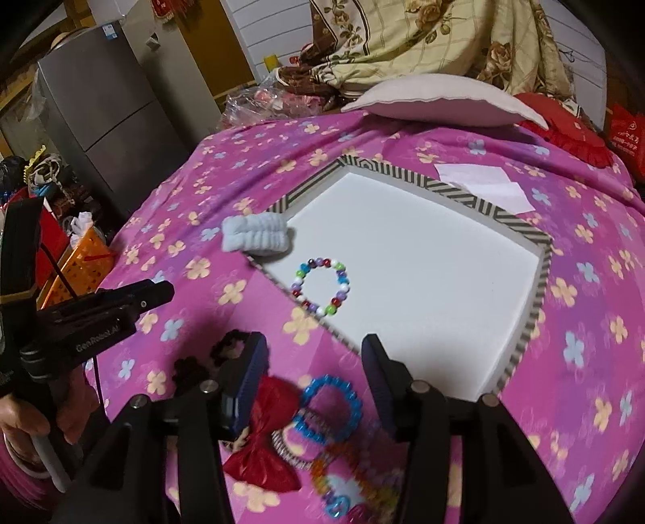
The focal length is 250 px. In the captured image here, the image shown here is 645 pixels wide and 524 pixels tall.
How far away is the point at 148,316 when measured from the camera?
0.323 metres

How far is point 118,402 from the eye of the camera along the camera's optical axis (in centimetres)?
24.8

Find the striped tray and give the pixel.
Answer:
(536, 298)

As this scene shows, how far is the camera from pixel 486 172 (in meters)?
0.305

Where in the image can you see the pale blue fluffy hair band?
(256, 238)

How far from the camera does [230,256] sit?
1.143 ft

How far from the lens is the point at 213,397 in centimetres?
7.2

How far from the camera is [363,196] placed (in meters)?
0.343

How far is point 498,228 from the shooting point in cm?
23.1

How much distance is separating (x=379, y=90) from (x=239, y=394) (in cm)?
53.7

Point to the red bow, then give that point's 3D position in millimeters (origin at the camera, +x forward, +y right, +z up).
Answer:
(266,439), at (177, -38, -142)

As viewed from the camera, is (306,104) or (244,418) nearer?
(244,418)

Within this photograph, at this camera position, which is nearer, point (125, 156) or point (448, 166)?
point (448, 166)

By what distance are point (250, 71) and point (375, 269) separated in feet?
4.310

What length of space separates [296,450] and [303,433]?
20 mm

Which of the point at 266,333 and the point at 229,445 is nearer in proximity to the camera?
the point at 229,445

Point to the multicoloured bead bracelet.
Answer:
[323, 288]

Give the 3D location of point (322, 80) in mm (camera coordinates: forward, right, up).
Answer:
(672, 40, 695)

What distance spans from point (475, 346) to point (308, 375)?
0.159m

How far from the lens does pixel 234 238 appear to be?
0.895ft

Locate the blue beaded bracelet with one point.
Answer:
(329, 409)

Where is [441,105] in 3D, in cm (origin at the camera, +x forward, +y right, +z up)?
(33.4, 24.5, 32.2)
